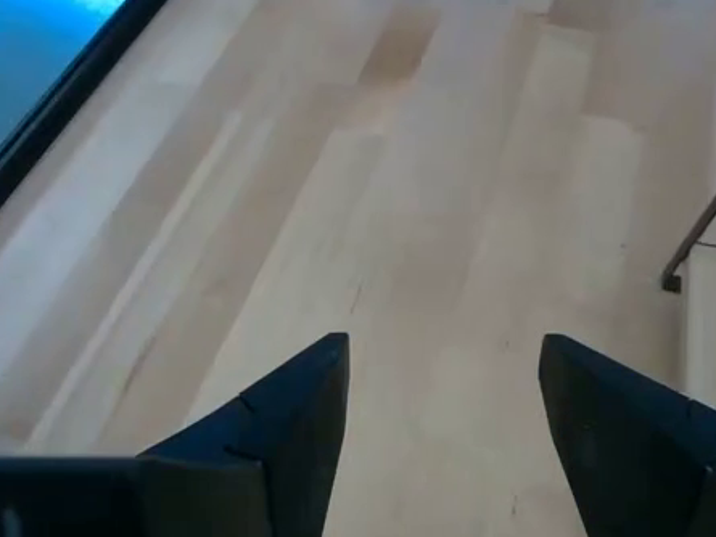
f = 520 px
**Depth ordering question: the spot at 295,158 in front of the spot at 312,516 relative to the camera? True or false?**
False.

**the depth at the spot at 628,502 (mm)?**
71 millimeters.

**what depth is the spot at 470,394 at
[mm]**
308 millimeters.

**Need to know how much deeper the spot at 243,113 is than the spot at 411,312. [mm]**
118 millimeters.

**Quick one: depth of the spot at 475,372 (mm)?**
314 millimeters.

